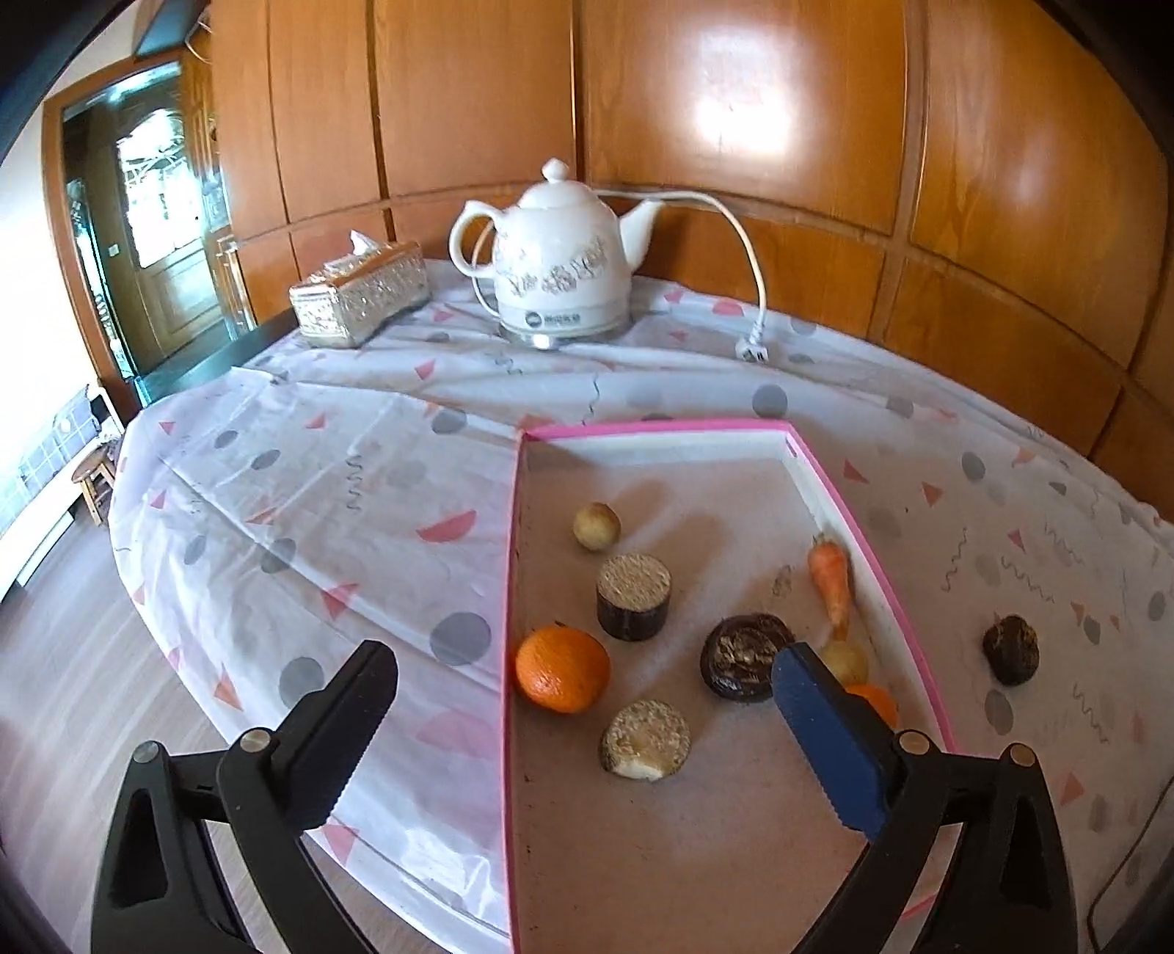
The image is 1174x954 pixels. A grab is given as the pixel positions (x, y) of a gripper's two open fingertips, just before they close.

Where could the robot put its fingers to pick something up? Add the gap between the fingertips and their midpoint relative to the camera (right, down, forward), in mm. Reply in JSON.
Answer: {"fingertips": [[547, 543], [643, 531]], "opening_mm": 54, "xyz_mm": [7, 15, 250]}

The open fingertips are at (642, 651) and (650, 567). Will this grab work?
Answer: Yes

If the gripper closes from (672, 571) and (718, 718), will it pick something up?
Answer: No

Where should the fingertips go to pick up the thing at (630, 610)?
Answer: [[575, 600], [688, 611]]

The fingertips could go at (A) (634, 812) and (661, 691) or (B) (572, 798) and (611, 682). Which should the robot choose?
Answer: A

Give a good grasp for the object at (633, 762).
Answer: [[630, 829], [661, 677]]

